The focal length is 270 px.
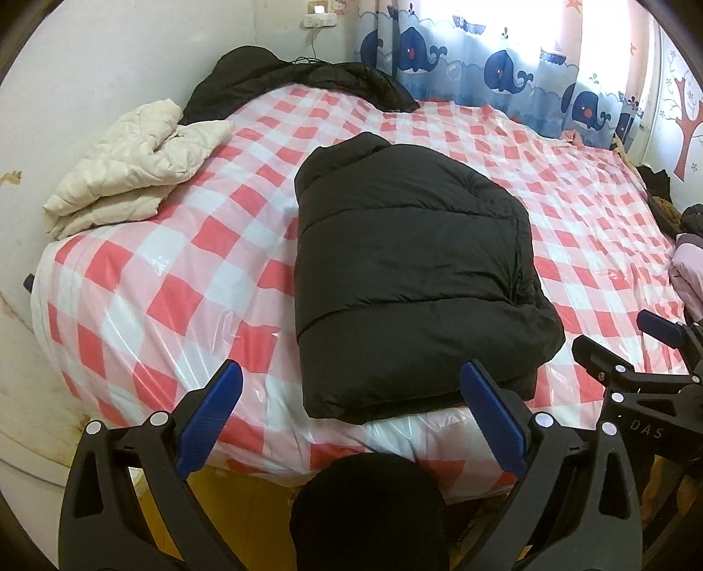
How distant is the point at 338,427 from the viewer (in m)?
0.232

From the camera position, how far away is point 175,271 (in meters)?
0.271

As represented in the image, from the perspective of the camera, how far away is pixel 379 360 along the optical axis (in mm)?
159

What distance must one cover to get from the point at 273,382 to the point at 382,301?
5.99 inches

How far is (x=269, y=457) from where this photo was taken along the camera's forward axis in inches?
9.30

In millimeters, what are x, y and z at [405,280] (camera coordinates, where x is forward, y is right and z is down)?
(191, 41, -5)

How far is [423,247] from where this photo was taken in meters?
0.211

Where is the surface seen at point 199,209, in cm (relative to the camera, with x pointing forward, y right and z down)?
(33.2, -20.9, -10.9)

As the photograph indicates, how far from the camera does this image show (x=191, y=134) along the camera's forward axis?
1.188 ft

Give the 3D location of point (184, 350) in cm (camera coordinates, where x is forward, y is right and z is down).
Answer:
(24.1, -17.0, 6.6)

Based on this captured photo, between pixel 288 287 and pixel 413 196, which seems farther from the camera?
pixel 288 287

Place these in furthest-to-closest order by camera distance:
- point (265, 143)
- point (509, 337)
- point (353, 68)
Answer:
point (353, 68)
point (265, 143)
point (509, 337)

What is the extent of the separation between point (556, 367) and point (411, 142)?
70.1 cm

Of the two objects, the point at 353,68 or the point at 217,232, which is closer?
the point at 217,232

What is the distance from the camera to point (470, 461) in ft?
0.703

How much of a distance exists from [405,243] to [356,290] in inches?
2.34

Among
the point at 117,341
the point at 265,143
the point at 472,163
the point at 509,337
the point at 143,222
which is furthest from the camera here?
the point at 472,163

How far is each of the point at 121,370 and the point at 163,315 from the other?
0.088 meters

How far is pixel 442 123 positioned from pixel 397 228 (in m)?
0.815

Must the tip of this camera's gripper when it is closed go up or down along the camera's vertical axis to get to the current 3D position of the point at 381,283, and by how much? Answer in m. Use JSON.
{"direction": "up", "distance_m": 0.037}

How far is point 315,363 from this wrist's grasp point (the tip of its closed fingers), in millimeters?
52

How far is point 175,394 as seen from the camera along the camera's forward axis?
0.742 ft

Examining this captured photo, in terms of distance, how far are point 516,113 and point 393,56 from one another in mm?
619

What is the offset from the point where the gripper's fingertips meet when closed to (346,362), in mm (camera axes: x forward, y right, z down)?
(33, 0, 12)

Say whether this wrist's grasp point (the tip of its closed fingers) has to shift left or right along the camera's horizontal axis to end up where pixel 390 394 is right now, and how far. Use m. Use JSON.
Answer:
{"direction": "right", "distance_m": 0.027}

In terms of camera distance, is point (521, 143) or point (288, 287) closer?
point (288, 287)

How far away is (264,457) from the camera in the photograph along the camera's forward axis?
23.6 centimetres
